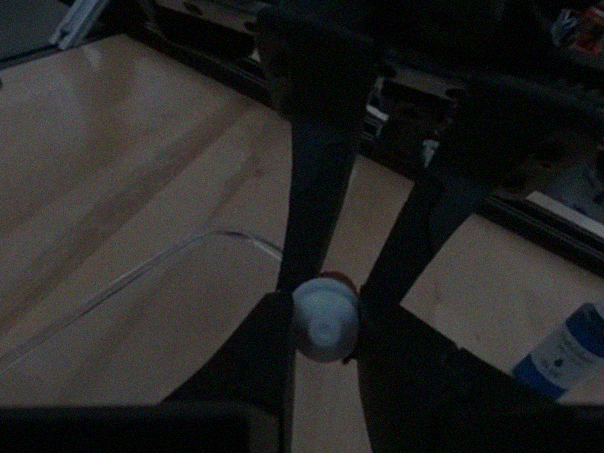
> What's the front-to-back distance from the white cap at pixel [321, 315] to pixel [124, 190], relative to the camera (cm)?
Roughly 24.6 cm farther from the camera.
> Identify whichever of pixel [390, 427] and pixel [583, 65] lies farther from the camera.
That's pixel [583, 65].
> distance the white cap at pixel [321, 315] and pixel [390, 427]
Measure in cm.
It comes to 2.2 cm.
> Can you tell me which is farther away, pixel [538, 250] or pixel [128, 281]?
Pixel [538, 250] is further away.
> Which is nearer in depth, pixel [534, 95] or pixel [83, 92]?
Pixel [534, 95] is closest.
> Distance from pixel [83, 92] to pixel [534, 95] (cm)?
40.2 cm or so.
